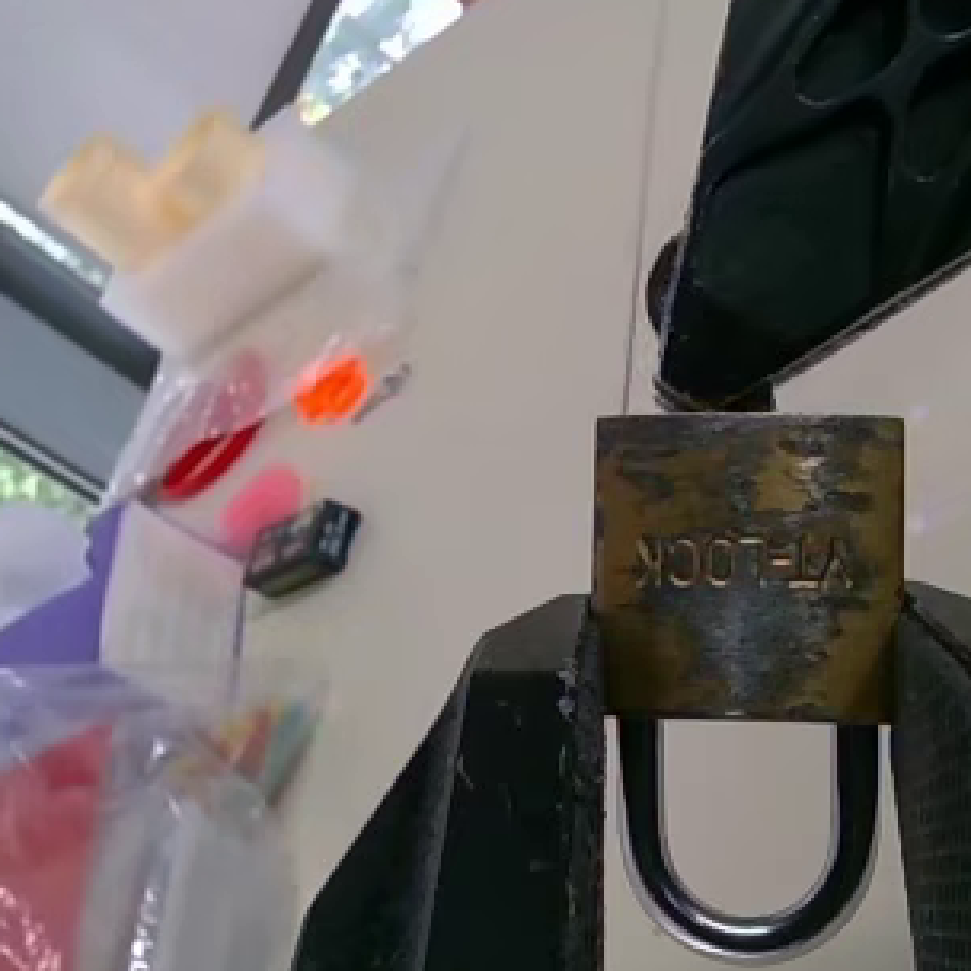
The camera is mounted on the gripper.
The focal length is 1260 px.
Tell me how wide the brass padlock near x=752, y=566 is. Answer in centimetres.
approx. 2.5 cm

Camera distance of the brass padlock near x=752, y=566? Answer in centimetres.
approx. 10.2 cm

